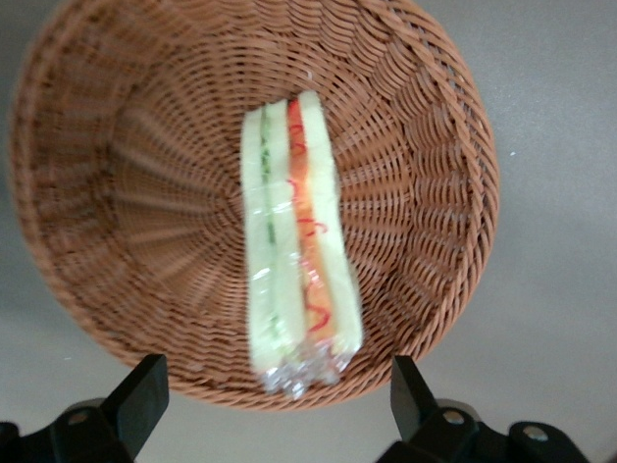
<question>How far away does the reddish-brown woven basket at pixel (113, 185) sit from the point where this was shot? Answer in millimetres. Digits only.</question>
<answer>273</answer>
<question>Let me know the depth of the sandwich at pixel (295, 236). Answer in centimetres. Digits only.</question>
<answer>18.5</answer>
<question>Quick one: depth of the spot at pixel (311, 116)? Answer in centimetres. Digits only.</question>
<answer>21.4</answer>
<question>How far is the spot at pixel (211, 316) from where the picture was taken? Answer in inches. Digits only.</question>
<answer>11.9</answer>
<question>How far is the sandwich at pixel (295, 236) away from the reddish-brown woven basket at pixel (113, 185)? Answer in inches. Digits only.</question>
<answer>6.5</answer>
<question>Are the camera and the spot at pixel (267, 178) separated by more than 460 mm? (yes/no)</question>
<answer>no</answer>
